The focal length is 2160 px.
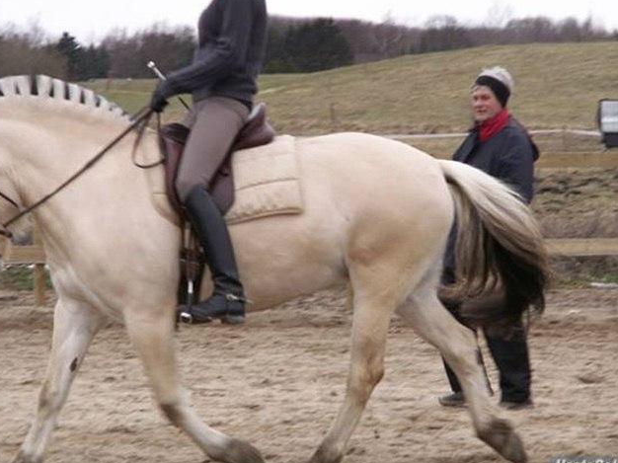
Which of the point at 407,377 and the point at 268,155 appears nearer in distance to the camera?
the point at 268,155

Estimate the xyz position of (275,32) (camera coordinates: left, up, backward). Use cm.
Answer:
(82, 494, -5363)

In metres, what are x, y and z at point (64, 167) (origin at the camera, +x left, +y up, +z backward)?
(1.15, 0.30, -10.17)

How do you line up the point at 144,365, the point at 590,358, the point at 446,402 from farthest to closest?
the point at 590,358 > the point at 446,402 > the point at 144,365

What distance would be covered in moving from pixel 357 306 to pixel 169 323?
0.97 m

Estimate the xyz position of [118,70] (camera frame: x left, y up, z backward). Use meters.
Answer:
(2.59, 2.19, -29.51)

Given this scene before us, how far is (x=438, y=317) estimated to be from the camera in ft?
35.4

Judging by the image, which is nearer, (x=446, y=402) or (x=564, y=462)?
(x=564, y=462)

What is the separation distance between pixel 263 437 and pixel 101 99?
224 cm

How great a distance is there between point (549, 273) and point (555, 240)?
8408 mm

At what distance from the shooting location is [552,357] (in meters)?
15.8

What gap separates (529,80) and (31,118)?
46.4m

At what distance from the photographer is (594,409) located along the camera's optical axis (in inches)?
494

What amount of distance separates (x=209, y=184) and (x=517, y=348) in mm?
2978

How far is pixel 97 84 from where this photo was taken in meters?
29.4

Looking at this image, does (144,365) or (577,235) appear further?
(577,235)

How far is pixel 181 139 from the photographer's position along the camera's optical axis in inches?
412

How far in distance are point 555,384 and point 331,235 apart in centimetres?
413

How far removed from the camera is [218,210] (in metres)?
9.97

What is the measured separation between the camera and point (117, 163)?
33.5ft

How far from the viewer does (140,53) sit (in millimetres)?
33861

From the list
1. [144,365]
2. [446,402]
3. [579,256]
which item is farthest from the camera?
[579,256]

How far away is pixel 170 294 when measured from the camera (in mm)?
9937
